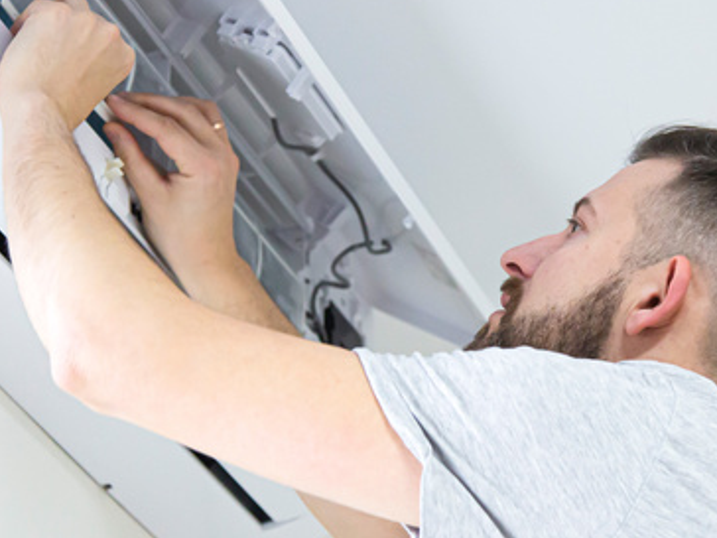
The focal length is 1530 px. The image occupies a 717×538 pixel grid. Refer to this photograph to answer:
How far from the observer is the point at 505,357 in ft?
3.45

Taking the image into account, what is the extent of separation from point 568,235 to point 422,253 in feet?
0.99

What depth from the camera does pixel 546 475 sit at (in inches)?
39.6

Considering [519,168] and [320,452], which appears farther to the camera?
[519,168]

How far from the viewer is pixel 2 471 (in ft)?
4.96

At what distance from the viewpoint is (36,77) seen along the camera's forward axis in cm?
122

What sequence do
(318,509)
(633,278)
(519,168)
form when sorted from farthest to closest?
(519,168)
(318,509)
(633,278)

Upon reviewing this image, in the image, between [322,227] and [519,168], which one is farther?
[519,168]

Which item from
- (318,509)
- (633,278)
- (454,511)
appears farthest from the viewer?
(318,509)

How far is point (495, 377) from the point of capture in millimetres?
1034

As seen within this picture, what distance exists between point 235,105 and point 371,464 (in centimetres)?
65

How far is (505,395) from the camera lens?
3.36 feet

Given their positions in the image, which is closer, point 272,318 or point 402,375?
point 402,375

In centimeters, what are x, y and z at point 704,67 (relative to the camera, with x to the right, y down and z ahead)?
(42, -24, 182)

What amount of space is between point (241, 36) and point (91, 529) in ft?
1.87

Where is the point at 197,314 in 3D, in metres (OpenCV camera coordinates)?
(-0.11, 0.03, 1.04)

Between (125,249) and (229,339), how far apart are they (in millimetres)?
109

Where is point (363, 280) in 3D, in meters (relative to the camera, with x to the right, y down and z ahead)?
(0.01, 0.01, 1.76)

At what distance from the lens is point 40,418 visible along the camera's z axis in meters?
1.58

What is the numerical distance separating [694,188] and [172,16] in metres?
0.53

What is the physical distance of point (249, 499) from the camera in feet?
5.60

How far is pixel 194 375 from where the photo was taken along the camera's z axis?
1.01 meters

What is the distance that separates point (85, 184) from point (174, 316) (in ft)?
0.53
